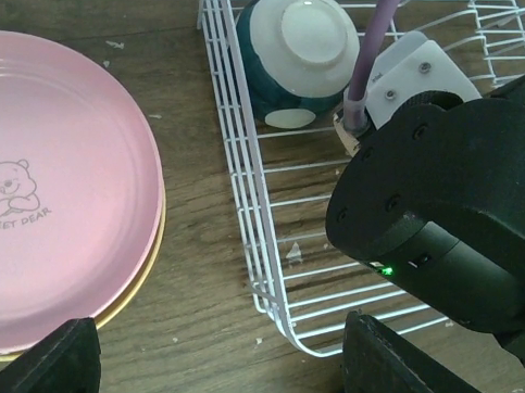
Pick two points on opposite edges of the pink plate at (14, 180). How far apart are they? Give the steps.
Physical size ≈ 19.7 cm
Edge pixels: (14, 34), (14, 351)
Size in pixels = 351 − 34 = 317 px
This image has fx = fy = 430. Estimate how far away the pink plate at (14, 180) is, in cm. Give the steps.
Distance = focal length × physical size / size in pixels = 430 × 19.7 / 317 = 26.7 cm
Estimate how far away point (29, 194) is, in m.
0.284
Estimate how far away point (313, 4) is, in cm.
32.7
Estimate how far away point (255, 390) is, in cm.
33.6
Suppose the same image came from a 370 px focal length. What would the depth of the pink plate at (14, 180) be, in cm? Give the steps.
Distance = focal length × physical size / size in pixels = 370 × 19.7 / 317 = 23.0 cm
